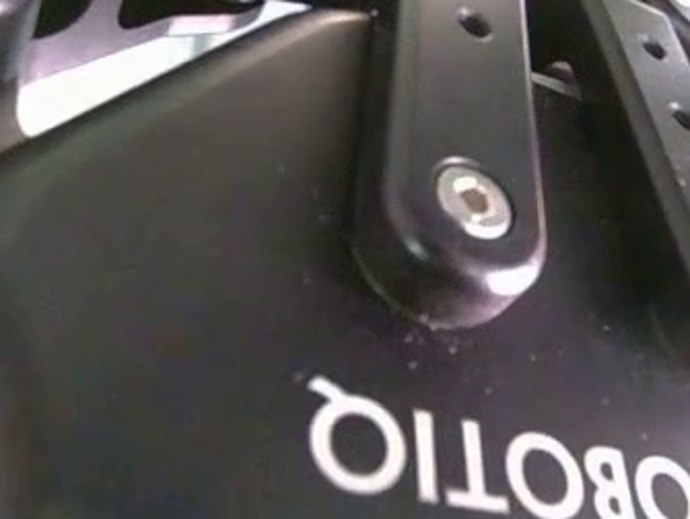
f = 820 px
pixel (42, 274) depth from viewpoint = 7.0cm.
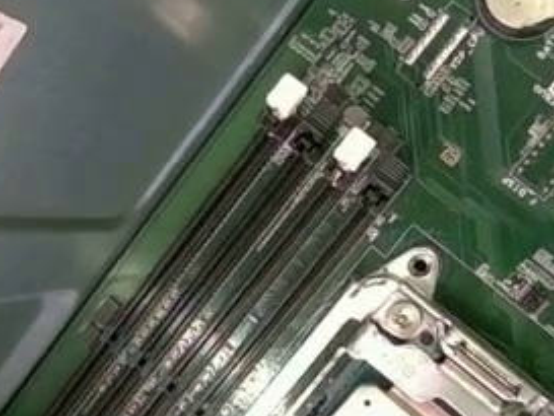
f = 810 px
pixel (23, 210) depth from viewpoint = 15.0cm.
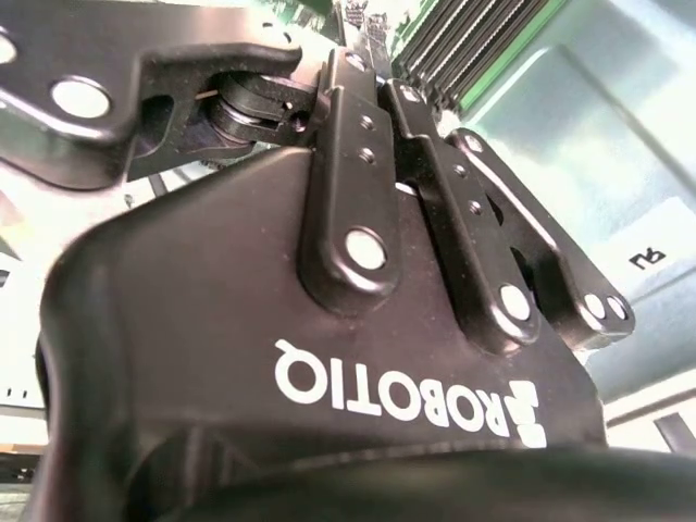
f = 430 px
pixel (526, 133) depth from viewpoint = 17.9cm.
